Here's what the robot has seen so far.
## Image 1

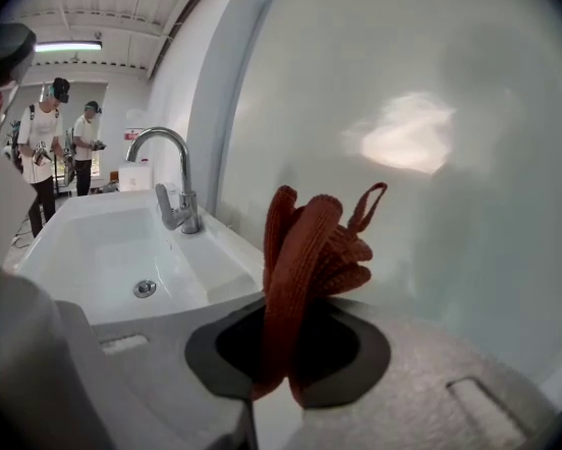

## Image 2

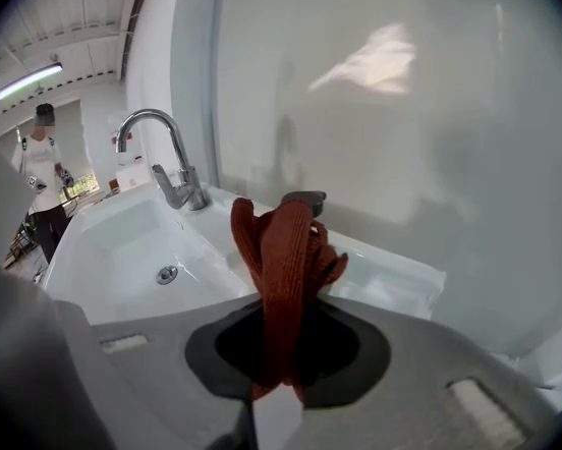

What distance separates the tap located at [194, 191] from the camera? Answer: ~360 mm
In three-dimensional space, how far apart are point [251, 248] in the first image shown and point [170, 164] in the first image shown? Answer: ~728 mm
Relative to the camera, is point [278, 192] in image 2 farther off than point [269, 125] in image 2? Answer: Yes
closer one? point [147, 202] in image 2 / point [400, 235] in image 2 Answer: Point [400, 235] in image 2
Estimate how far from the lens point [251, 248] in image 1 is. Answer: ~320 mm
